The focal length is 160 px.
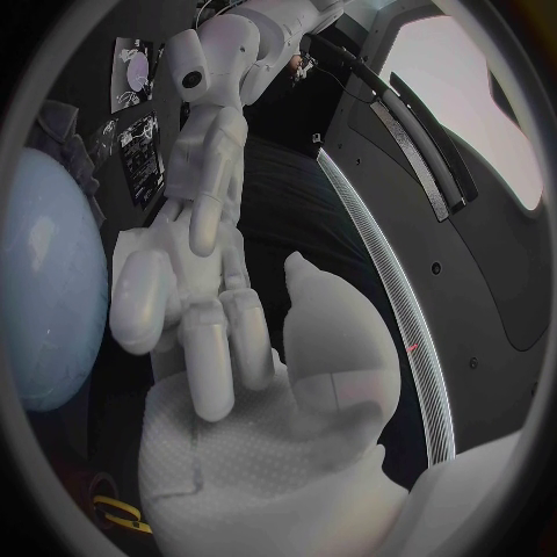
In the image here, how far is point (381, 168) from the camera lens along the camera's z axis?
1428mm

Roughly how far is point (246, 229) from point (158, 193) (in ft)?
2.094

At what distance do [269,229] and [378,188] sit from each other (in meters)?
1.419

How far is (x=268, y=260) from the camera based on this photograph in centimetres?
97.4

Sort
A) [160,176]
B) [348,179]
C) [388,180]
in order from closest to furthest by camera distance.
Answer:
[160,176] < [388,180] < [348,179]

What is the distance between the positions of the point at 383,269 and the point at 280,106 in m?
2.506

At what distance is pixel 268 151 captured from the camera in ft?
5.970

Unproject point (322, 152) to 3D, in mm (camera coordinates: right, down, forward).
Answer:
(893, -1873, 2482)

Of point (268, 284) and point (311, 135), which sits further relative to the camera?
point (311, 135)

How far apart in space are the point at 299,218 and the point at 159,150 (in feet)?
3.747

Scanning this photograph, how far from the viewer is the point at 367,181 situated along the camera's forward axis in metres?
1.632

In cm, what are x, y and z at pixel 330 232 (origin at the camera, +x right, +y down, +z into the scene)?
(53.2, -34.5, 140.6)

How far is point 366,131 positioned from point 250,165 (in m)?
1.706

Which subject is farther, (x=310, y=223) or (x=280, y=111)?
(x=280, y=111)

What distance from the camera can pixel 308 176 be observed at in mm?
1859

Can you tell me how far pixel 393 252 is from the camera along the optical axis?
1284 mm

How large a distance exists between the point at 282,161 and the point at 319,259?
1.277 meters

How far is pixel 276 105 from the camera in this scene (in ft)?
6.425

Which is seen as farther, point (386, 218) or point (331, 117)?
point (331, 117)

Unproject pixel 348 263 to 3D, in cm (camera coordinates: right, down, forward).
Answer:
(66.6, -10.1, 130.2)

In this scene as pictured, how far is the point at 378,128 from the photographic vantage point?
4.580 ft

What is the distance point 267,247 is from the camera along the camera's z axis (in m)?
1.018

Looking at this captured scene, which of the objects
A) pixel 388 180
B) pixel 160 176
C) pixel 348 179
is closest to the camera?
pixel 160 176
